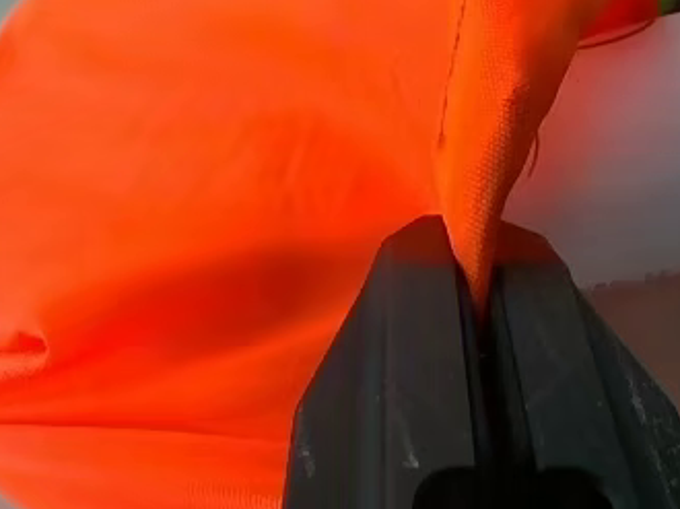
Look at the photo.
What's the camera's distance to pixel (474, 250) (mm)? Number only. 78
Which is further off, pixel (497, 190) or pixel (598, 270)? pixel (598, 270)
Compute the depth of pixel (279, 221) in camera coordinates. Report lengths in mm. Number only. 131
